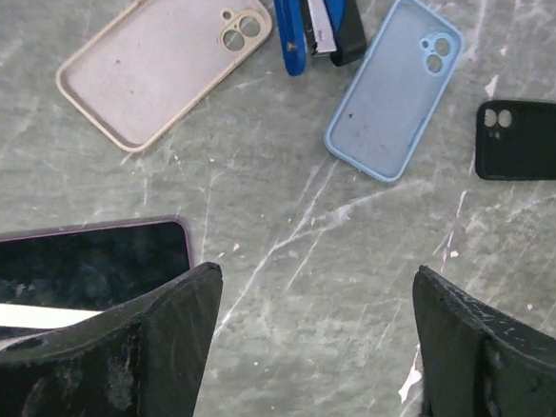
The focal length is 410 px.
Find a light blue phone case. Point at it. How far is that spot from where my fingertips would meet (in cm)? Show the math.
Where the fingertips would meet: at (315, 271), depth ≈ 14.9 cm
Light blue phone case: at (376, 128), depth ≈ 35.8 cm
Ahead = object depth - fingertip depth = 35.8 - 14.9 = 20.9 cm
Right of the fingertips ≈ 4.5 cm
Down from the fingertips ≈ -10.0 cm
Distance = sqrt(ahead^2 + right^2 + down^2) = sqrt(20.9^2 + 4.5^2 + (-10.0)^2) = 23.6 cm
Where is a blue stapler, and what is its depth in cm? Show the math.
Location: (320, 26)
Edge pixels: (280, 35), (360, 20)
Size in the image = sqrt((360 - 280)^2 + (35 - 20)^2) = 81 px
Actual size ≈ 6.4 cm
Depth = focal length * actual size / size in the image = 410 * 6.4 / 81 = 32.4 cm
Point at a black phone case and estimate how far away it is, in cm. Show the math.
Location: (547, 147)
Edge pixels: (539, 102), (539, 179)
Size in the image = 179 - 102 = 77 px
Actual size ≈ 7.6 cm
Depth = focal length * actual size / size in the image = 410 * 7.6 / 77 = 40.5 cm
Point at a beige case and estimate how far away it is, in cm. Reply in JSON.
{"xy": [149, 66], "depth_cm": 30.1}
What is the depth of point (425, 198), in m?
0.382
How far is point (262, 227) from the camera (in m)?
0.340
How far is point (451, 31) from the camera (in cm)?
36.7
